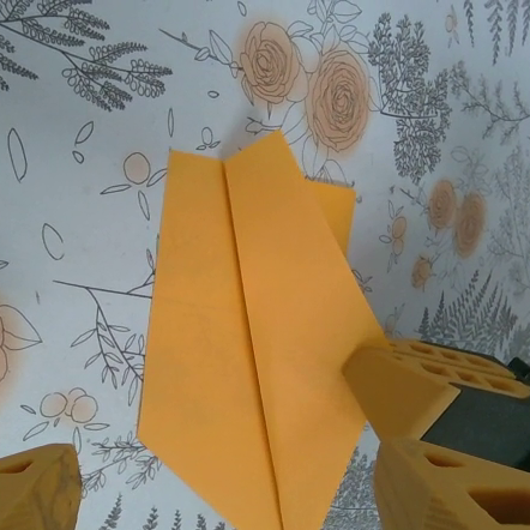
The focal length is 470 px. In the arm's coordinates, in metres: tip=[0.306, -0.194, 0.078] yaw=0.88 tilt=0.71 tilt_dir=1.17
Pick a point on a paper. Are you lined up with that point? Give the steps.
Paper: pixel (258, 422)
Spot straight below the gripper: (83, 360)
Offset right in the image ≈ 0.073 m
Offset up in the image ≈ -0.050 m
Image right, in the arm's axes = (cos(yaw), sin(yaw)) = (cos(0.88), sin(0.88)) = (0.637, 0.771)
Image up, in the arm's axes = (-sin(yaw), cos(yaw)) = (-0.771, 0.637)
Move = offset right * image right + offset up * image up = 0.073 * (0.637, 0.771) + (-0.050) * (-0.771, 0.637) = (0.085, 0.024) m
New position = tip + move = (0.306, -0.194) + (0.085, 0.024) = (0.391, -0.170) m
Length of the move = sqrt(0.085^2 + 0.024^2) = 0.088 m
Lined up (within 0.02 m)? 0.088 >= 0.02, so no
